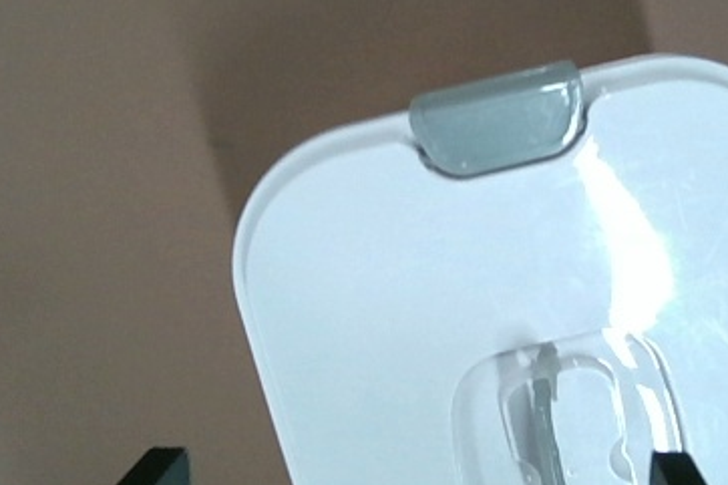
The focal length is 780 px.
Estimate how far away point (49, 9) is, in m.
0.427
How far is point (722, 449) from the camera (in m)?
0.337
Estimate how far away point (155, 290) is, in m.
0.466
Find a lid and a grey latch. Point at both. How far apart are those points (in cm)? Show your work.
Lid: pixel (539, 278), depth ≈ 31.2 cm
Grey latch: pixel (495, 123), depth ≈ 29.2 cm
Offset across the image ≈ 6.3 cm
Depth offset = 31.2 − 29.2 = 2.0 cm
Total distance = √(offset across the image² + depth offset²) = √(6.3² + 2.0²) = 6.6 cm
